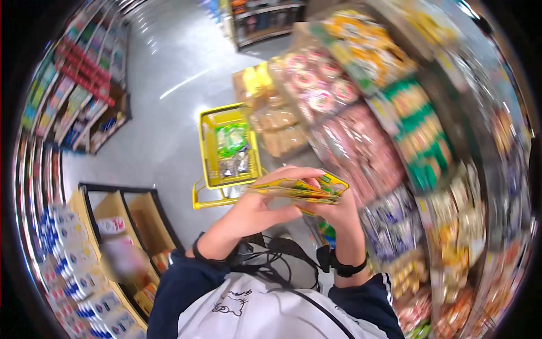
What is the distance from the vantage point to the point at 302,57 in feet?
1.715

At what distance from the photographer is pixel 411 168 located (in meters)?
0.375

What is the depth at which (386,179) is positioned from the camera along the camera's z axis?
46.2 centimetres

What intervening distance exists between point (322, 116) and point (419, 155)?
1.089ft

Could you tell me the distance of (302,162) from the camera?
0.791 meters

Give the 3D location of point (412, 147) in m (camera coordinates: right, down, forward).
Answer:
(0.408, -0.091, 0.405)

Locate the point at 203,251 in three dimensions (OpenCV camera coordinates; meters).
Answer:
(-0.123, 0.121, 0.248)

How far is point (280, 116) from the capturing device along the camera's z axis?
0.757m

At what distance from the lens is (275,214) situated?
180mm

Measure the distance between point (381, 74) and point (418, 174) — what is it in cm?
29.6

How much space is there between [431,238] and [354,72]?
20.69 inches

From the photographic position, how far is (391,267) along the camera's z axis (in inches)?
21.83

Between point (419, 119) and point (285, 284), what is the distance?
60.3 cm

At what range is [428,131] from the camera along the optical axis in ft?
1.151

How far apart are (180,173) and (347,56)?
150.7 centimetres

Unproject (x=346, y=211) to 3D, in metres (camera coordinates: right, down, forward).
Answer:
(0.098, 0.048, 0.234)

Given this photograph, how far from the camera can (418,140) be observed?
0.365 m
